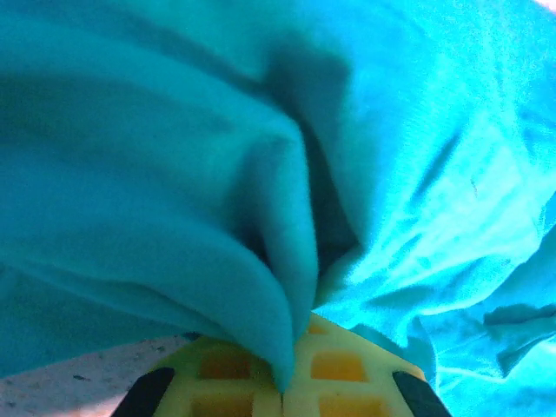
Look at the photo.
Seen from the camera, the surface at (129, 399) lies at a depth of 2 in.
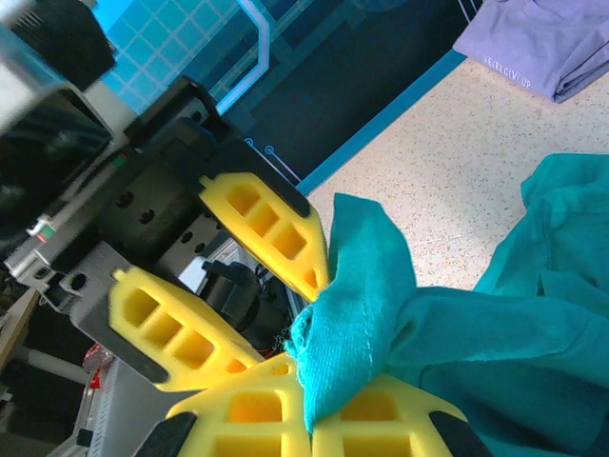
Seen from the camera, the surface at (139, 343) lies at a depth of 5 in.
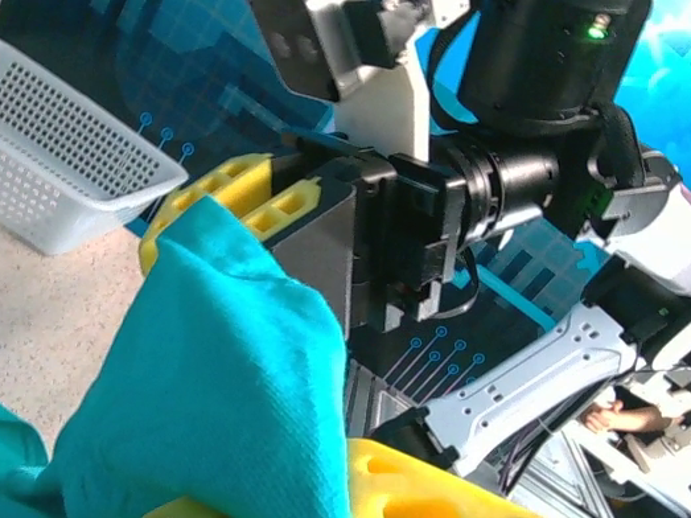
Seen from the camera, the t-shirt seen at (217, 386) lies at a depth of 3 in.
